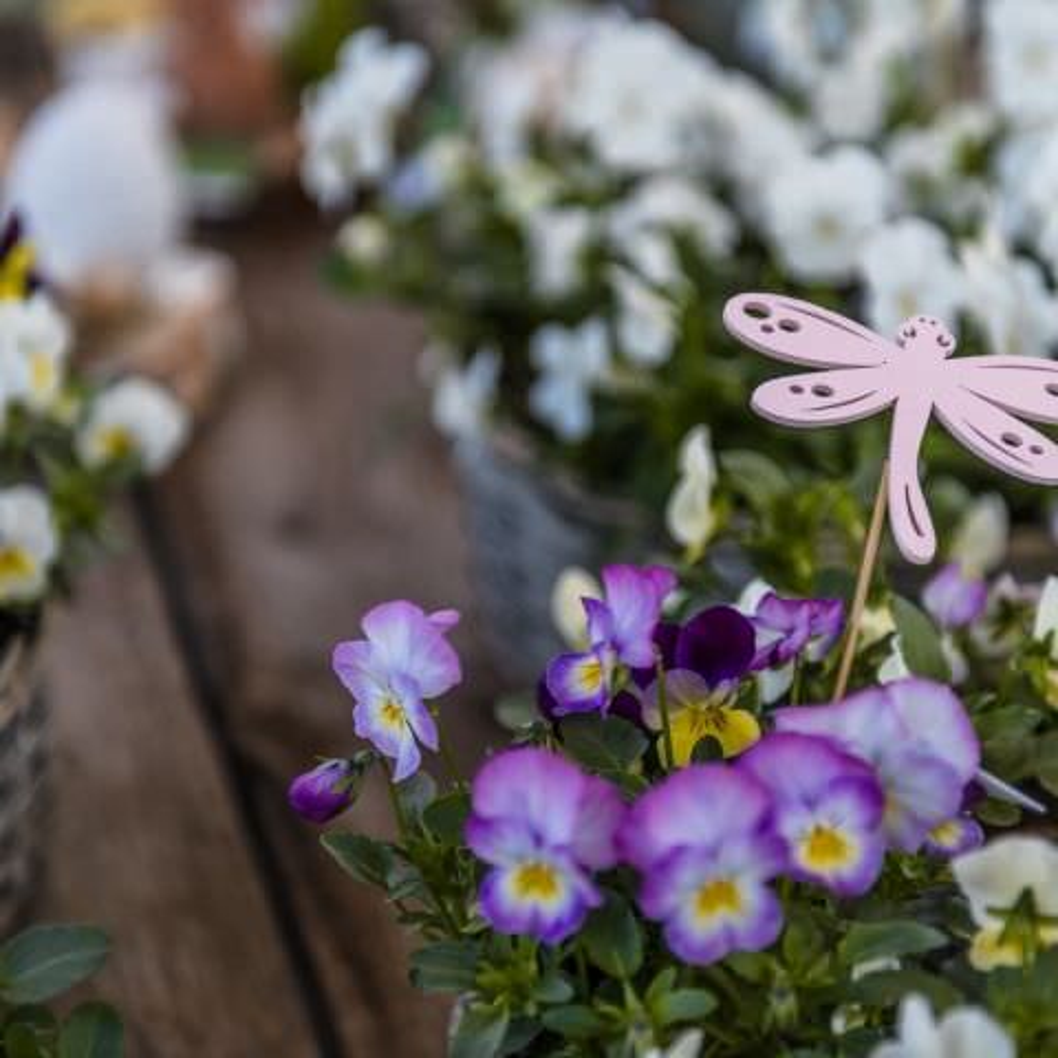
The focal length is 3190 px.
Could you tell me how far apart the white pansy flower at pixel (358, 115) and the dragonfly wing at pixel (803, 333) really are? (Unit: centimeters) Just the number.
39.1
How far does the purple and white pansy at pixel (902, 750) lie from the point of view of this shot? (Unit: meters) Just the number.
0.644
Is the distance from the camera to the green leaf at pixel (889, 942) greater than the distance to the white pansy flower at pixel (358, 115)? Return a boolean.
False
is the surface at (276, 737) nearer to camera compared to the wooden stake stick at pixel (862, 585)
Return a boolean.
False
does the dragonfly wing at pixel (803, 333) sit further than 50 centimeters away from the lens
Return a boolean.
True
